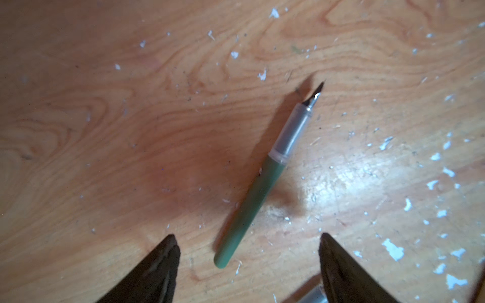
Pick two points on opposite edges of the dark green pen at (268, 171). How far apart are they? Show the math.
Real size ≈ 12.6 cm
Endpoints: (214, 264), (323, 81)
Apparent size = sqrt((323 - 214)^2 + (264 - 81)^2) = 213 px
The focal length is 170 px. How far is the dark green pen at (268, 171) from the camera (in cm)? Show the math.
Distance from the camera = focal length * real size / apparent size = 170 * 12.6 / 213 = 10.1 cm
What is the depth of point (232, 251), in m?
0.112
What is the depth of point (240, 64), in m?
0.091
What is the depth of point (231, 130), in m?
0.100
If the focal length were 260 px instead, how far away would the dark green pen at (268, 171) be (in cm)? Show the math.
Distance from the camera = focal length * real size / apparent size = 260 * 12.6 / 213 = 15.4 cm
